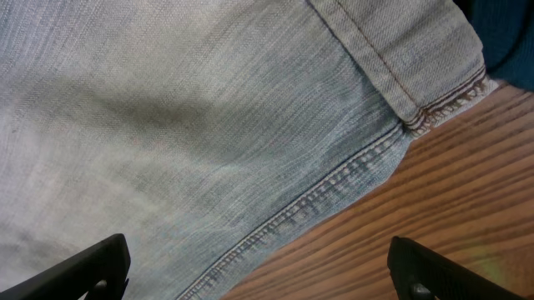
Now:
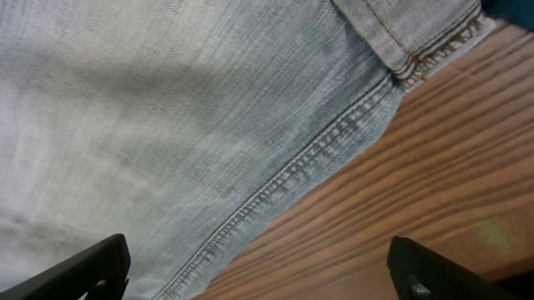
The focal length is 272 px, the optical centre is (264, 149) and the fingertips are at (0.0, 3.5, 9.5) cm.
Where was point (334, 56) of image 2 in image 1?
[349, 103]
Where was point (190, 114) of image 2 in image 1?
[210, 148]
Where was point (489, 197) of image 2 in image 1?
[488, 237]
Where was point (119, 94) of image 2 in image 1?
[144, 126]
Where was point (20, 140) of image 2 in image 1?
[39, 161]
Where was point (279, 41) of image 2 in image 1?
[300, 87]
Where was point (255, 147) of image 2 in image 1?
[268, 180]
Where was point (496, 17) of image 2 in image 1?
[499, 80]
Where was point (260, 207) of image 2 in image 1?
[267, 237]
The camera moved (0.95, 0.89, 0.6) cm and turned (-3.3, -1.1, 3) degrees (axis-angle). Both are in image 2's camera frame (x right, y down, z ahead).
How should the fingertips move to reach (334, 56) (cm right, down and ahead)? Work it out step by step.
Same point in image 1: (349, 103)
Lens distortion: small
Corrected for the turn = (349, 103) rotated by (3.3, 1.1, -3) degrees = (353, 82)
Parallax in y = 82 − 56 = 26 px
Pixels from centre = 82 − 149 = -67 px
Depth = (focal length × move down − pixels from centre × move ahead) / parallax = (272 × 0.89 − (-67) × 0.6) / 26 = (242.08 − (-40.2)) / 26 = 282.28 / 26 = 10.9 cm
Right of the camera = (x − centre x) × depth / focal length = (334 − 264) × 10.9 / 272 = 2.8 cm
Down from the camera = (y − centre y) × depth / focal length = (56 − 149) × 10.9 / 272 = -3.7 cm
From the fingertips = (right, down, depth) − fingertips = (2.8, -3.7, 10.9) − (0.0, 3.5, 9.5) = (2.8, -7.2, 1.4) cm
Between the fingers? no
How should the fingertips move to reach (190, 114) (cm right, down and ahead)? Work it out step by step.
Same point in image 1: (210, 148)
Lens distortion: small
Corrected for the turn = (210, 148) rotated by (3.3, 1.1, -3) degrees = (215, 135)
Parallax in x = 215 − 190 = 25 px
Pixels from centre = 215 − 264 = -49 px
Depth = (focal length × move right − pixels from centre × move ahead) / parallax = (272 × 0.95 − (-49) × 0.6) / 25 = (258.4 − (-29.4)) / 25 = 287.8 / 25 = 11.5 cm
Right of the camera = (x − centre x) × depth / focal length = (190 − 264) × 11.5 / 272 = -3.1 cm
Down from the camera = (y − centre y) × depth / focal length = (114 − 149) × 11.5 / 272 = -1.5 cm
From the fingertips = (right, down, depth) − fingertips = (-3.1, -1.5, 11.5) − (0.0, 3.5, 9.5) = (-3.1, -5.0, 2.0) cm
Between the fingers? no
